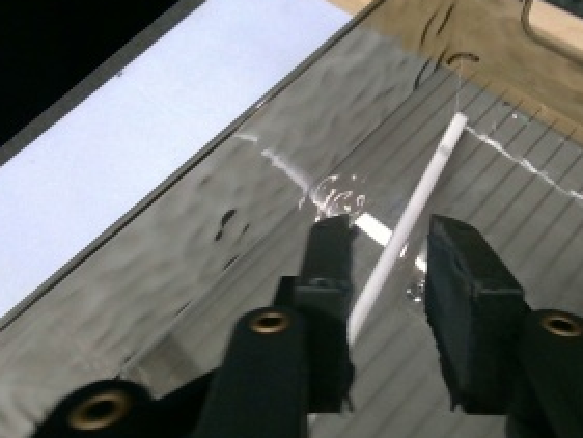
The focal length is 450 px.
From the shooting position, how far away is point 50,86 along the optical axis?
31.2 cm

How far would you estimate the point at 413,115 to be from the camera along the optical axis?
9.23 inches

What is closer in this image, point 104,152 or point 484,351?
point 484,351

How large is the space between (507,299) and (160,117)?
24.6 cm

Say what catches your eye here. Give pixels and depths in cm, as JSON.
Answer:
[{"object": "white chopstick", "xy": [411, 219], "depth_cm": 21.0}]

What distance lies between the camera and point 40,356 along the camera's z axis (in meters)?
0.170

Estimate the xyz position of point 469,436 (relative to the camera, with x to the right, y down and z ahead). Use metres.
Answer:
(0.069, 0.085, 0.168)

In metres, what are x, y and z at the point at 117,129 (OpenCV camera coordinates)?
(-0.102, -0.053, 0.282)

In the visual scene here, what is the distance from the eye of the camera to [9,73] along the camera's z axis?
0.300 m

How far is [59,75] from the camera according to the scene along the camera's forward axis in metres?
0.312

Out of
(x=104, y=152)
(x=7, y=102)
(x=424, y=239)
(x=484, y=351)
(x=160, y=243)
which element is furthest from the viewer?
(x=7, y=102)

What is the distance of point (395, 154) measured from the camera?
0.746ft

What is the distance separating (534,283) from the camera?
0.186m

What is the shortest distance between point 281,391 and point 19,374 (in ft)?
0.468

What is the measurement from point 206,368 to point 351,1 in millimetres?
230

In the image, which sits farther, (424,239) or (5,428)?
(424,239)

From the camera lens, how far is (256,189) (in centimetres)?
19.9

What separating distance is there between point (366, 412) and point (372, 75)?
0.484ft
